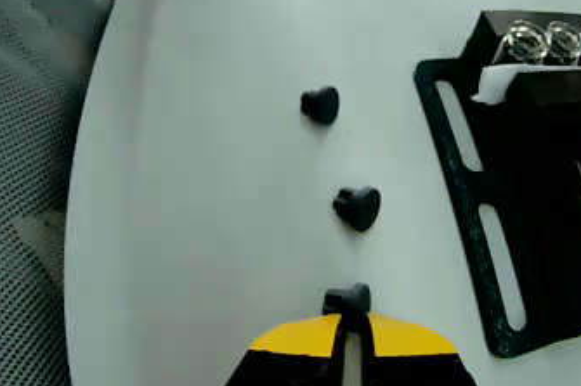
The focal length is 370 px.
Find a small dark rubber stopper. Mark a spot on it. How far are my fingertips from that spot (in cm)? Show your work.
Where the fingertips would meet: at (354, 312), depth ≈ 12.5 cm
Small dark rubber stopper: at (356, 206), depth ≈ 14.3 cm
Ahead = object depth - fingertip depth = 14.3 - 12.5 = 1.8 cm
Right of the fingertips ≈ 0.1 cm
Down from the fingertips ≈ -3.7 cm
Distance = sqrt(ahead^2 + right^2 + down^2) = sqrt(1.8^2 + 0.1^2 + (-3.7)^2) = 4.1 cm
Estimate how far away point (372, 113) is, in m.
0.182
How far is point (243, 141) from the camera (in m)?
0.175
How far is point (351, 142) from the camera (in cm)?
17.4
